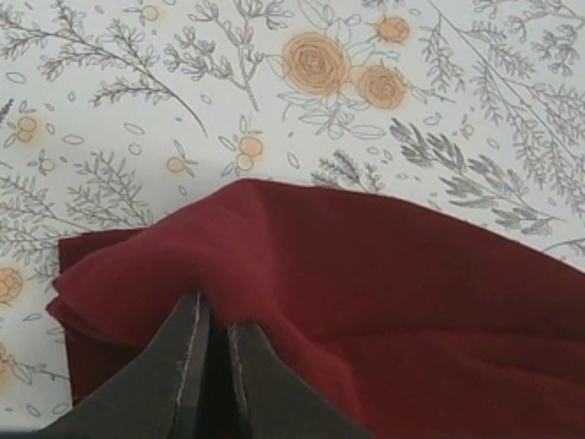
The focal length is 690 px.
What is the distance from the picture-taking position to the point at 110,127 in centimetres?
35.4

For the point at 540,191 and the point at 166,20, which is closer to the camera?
the point at 166,20

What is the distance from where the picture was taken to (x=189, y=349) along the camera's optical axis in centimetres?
10.8

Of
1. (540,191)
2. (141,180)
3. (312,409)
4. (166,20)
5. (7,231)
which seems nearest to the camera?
(312,409)

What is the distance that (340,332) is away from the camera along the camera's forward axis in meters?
0.338

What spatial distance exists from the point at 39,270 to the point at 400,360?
0.588 ft

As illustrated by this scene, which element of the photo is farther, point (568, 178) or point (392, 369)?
point (568, 178)

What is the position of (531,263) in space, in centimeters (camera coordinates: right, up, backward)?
(12.1, -2.3, -36.6)

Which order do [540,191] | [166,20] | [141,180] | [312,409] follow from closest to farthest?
[312,409] → [141,180] → [166,20] → [540,191]

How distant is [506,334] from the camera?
35.9 cm

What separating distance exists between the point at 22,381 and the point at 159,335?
0.222 meters

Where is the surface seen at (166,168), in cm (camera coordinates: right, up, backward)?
(-6.6, 2.6, -35.6)

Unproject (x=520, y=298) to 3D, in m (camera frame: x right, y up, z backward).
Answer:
(0.114, -0.040, -0.360)

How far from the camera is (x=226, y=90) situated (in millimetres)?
378

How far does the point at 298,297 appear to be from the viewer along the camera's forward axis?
13.07 inches

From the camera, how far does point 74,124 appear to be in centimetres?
34.9

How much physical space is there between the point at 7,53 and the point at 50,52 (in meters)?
0.022

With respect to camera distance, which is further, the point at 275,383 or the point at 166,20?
the point at 166,20

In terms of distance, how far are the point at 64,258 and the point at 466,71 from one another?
25.8cm

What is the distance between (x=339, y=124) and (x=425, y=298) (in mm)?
108

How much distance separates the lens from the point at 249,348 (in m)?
0.113

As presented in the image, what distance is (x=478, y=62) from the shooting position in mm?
428

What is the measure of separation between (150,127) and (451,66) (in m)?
0.184
